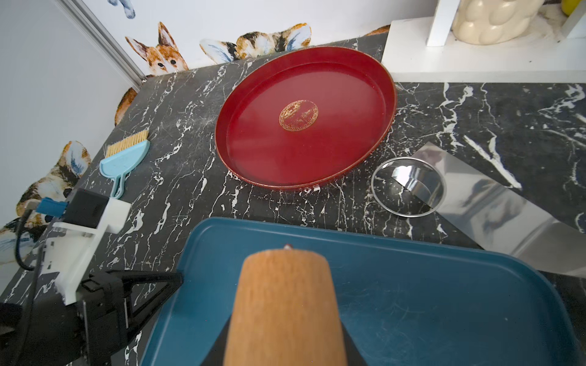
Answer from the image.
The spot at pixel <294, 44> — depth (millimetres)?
501 millimetres
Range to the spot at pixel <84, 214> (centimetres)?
18.7 centimetres
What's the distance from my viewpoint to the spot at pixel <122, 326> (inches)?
7.5 inches
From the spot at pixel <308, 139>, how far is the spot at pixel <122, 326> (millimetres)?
308 millimetres
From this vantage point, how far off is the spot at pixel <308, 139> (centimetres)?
33.7 centimetres
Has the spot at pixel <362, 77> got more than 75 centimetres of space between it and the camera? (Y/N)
N
